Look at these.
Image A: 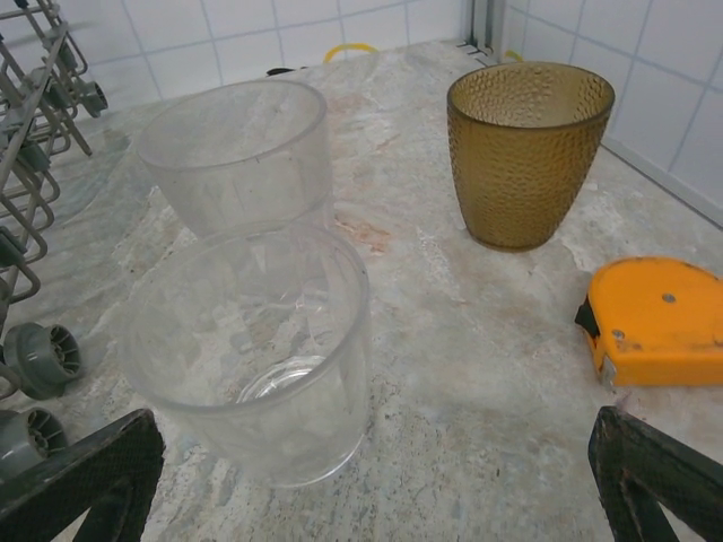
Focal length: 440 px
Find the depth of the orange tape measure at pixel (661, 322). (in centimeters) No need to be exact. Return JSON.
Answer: {"estimate_cm": 17}
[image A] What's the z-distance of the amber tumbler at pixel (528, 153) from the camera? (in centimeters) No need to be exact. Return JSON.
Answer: {"estimate_cm": 19}
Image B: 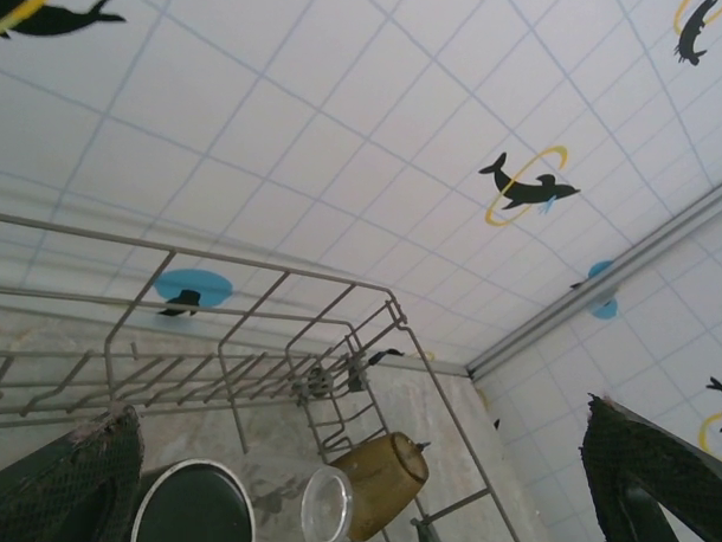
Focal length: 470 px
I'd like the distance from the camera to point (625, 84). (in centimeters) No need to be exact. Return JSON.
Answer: {"estimate_cm": 50}
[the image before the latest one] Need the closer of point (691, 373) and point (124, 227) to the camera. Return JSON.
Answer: {"estimate": "point (691, 373)"}
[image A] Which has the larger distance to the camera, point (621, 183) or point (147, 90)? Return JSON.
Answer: {"estimate": "point (147, 90)"}
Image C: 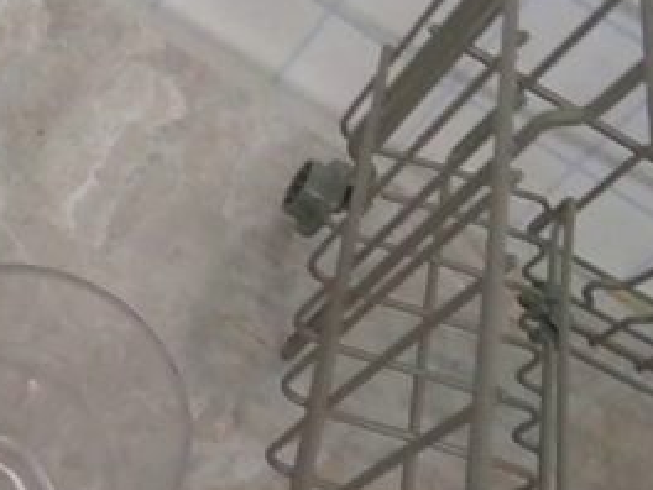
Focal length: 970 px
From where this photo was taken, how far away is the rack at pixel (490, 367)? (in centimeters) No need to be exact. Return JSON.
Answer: {"estimate_cm": 22}
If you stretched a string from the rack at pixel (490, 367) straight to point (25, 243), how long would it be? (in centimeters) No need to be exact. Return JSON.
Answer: {"estimate_cm": 22}
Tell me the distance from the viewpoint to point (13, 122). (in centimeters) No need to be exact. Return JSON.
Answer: {"estimate_cm": 40}
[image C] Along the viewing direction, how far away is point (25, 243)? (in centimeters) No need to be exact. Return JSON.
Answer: {"estimate_cm": 37}
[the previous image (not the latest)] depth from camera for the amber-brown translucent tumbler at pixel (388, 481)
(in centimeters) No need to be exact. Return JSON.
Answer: {"estimate_cm": 39}
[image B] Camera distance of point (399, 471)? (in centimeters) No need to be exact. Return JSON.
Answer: {"estimate_cm": 39}
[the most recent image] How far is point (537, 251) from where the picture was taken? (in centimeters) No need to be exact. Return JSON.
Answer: {"estimate_cm": 50}
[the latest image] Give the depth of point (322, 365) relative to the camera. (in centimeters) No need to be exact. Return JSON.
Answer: {"estimate_cm": 30}
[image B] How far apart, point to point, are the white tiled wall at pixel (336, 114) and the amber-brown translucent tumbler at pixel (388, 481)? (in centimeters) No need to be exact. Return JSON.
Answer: {"estimate_cm": 32}
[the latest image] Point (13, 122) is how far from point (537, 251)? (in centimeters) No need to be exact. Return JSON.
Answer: {"estimate_cm": 26}
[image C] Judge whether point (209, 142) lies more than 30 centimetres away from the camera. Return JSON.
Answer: {"estimate": true}
